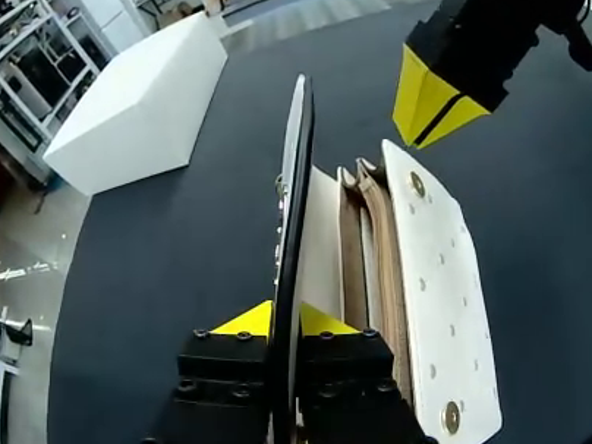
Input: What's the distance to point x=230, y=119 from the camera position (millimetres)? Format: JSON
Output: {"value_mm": 532}
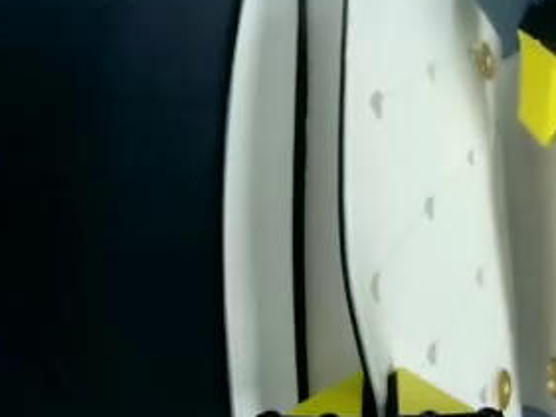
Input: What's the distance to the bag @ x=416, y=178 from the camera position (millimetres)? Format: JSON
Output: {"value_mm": 122}
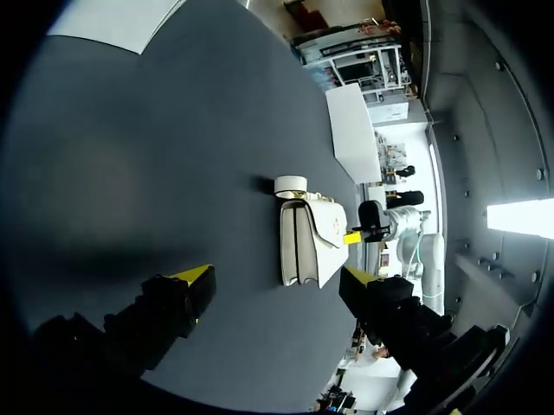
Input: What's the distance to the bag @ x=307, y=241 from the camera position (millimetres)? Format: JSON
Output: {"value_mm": 252}
